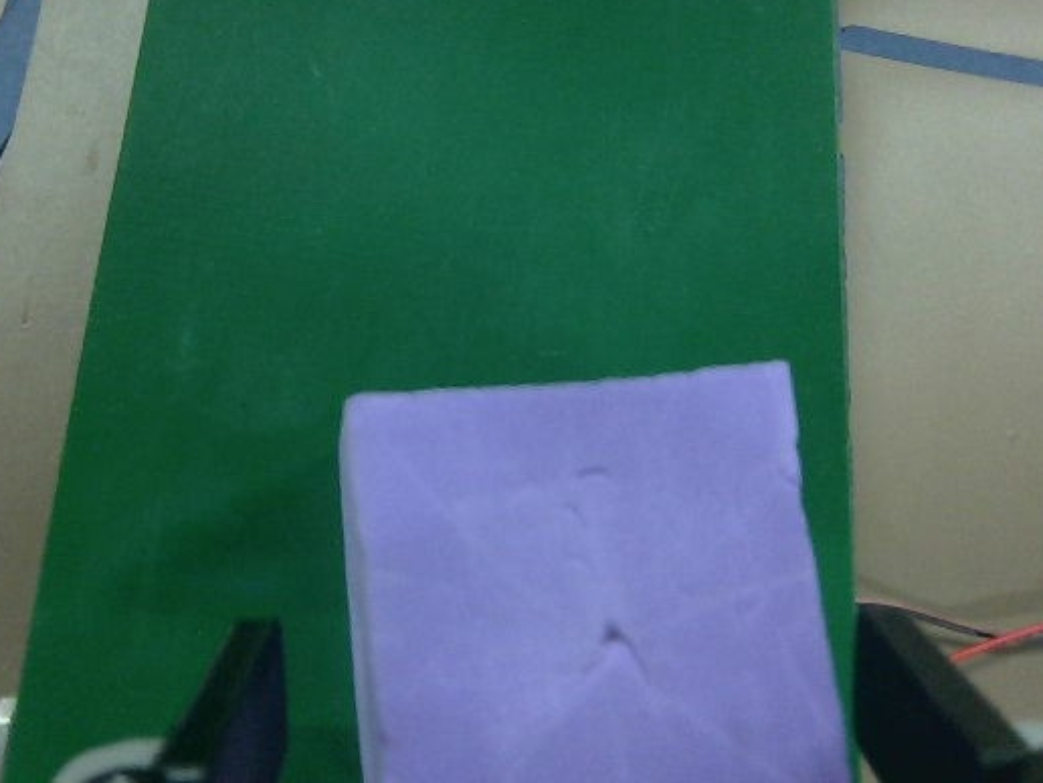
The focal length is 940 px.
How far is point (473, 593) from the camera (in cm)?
12.8
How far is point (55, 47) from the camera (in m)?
0.26
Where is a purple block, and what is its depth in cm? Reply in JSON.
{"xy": [585, 601], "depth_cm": 12.9}
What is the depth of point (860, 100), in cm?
30.1
